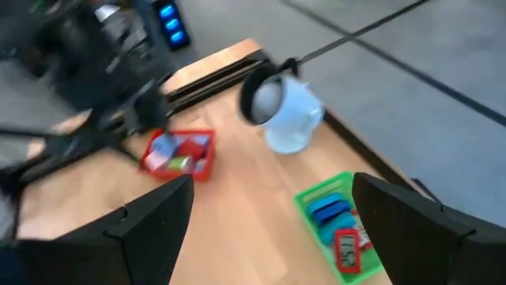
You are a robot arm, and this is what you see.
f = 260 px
Q1. How far in front of the end effector tip, along its axis, is the red basket at (x=201, y=178) in inches?
A1. 14.8

Q2. How far in front of the end effector tip, along its axis, is the green basket at (x=337, y=184) in inches?
A2. 11.9

Q3. How far in front of the end effector tip, along its axis, is the blue block at (x=343, y=222) in inches?
A3. 9.6

Q4. In this wrist-cam shot, is the blue block at (x=343, y=222) on the left or the right side of the fingers?
A4. right

Q5. How much higher or lower than the tool line is the green basket at (x=337, y=184), as seen by the wrist camera in inches? Use signs: + is down.
A5. 6.9

Q6. Which way, and how far, should the hand shift sideways to be centered on the red basket at (x=201, y=178) in inches? Positive means left.
A6. 4.6

Q7. How far to the side of the end effector does the green basket at (x=337, y=184) lie in inches? Count left as positive.
A7. -5.6

